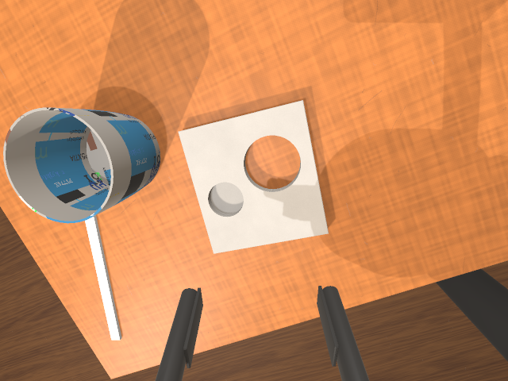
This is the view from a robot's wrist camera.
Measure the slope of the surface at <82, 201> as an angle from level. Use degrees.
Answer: 89
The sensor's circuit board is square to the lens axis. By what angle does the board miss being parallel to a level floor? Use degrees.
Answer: 16
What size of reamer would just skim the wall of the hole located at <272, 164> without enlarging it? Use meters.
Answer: 0.05
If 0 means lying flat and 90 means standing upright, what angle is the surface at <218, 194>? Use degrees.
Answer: 0
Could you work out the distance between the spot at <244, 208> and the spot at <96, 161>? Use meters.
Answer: 0.15
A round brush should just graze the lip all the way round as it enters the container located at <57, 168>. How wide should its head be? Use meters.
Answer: 0.08
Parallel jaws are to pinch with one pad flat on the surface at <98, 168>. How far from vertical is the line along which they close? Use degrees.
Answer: 0
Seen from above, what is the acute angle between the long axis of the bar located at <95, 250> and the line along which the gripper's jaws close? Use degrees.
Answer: 87
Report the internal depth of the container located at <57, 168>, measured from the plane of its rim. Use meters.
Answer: 0.08
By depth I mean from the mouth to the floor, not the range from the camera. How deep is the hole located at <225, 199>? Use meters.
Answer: 0.01
